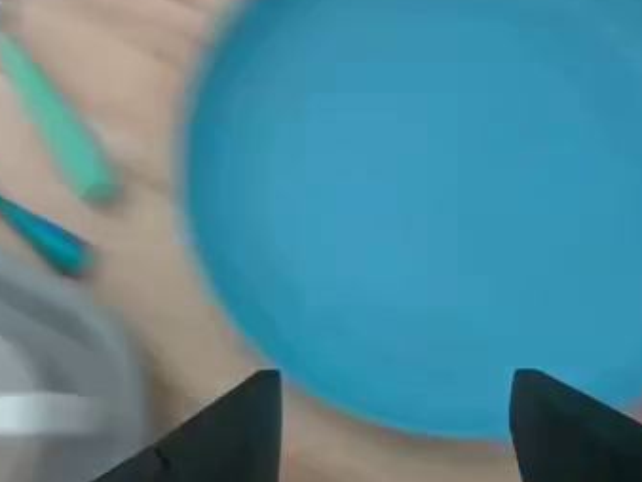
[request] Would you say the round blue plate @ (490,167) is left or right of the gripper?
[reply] right
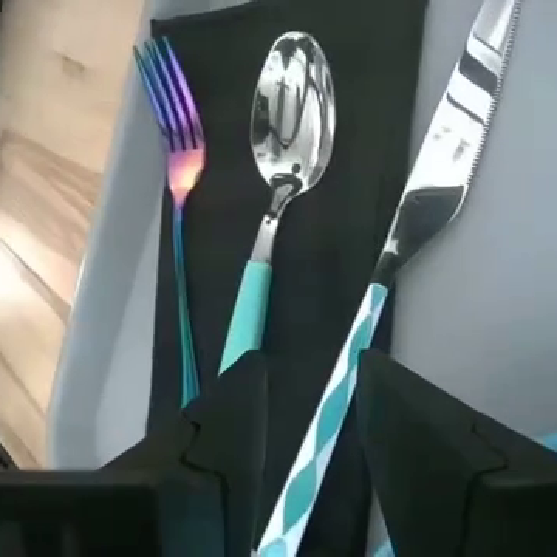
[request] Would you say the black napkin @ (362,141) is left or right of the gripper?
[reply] right
